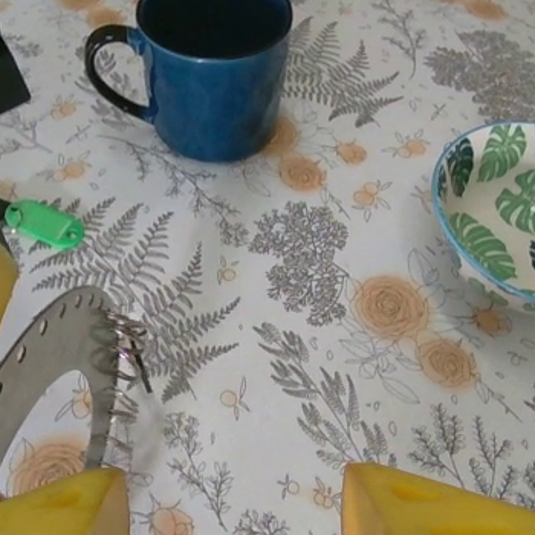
The left/right gap between the gripper fingers and the blue mug measures 1.1 cm to the left.
Measured in the wrist cam image, the blue mug's vertical distance from the end effector's aim line is 4.3 cm up.
Along the tool axis, the blue mug sits beyond the tool tip by 34.1 cm.
